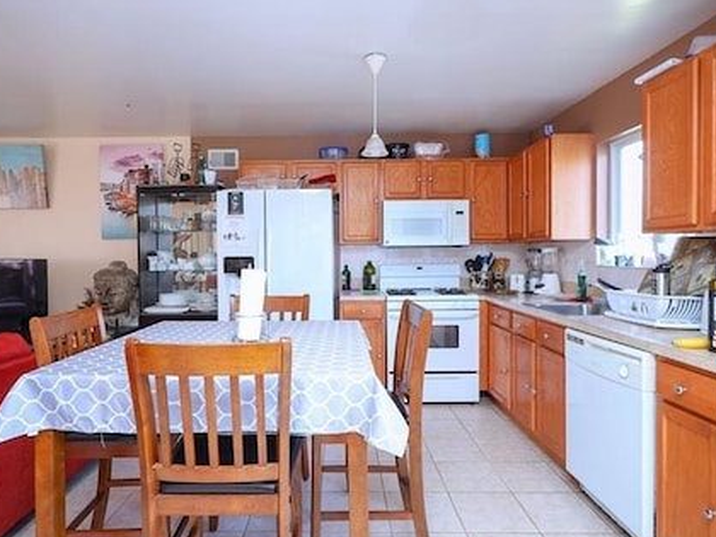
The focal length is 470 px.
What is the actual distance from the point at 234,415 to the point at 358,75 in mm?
2387

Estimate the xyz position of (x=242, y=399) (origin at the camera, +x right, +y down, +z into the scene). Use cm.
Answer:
(-34, 38, 134)

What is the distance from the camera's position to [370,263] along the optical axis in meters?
4.43

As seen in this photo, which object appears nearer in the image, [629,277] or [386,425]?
[386,425]

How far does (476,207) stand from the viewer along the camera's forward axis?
13.9ft

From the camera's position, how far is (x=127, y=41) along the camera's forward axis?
2399mm

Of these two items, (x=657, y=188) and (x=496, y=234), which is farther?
(x=496, y=234)

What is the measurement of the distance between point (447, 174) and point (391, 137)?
728 mm

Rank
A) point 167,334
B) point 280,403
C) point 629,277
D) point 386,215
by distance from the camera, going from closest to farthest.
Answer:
point 280,403, point 167,334, point 629,277, point 386,215

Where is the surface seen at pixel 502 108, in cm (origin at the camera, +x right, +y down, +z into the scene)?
(113, -128, 379)

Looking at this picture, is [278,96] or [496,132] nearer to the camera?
[278,96]

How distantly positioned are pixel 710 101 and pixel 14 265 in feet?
16.5

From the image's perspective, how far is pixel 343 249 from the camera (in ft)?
14.6

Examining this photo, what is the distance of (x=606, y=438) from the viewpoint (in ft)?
6.87

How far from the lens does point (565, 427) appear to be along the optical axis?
8.23 ft

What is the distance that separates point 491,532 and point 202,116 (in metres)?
3.48

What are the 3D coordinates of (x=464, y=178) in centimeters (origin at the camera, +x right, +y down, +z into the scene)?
(93, -81, 421)

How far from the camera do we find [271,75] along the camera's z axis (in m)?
2.92

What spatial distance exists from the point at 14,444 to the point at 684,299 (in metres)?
2.87

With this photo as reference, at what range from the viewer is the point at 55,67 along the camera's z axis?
8.82 ft

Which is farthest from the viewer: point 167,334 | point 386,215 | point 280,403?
point 386,215

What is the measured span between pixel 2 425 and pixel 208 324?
3.57ft

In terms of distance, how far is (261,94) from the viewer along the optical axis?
3.26 metres
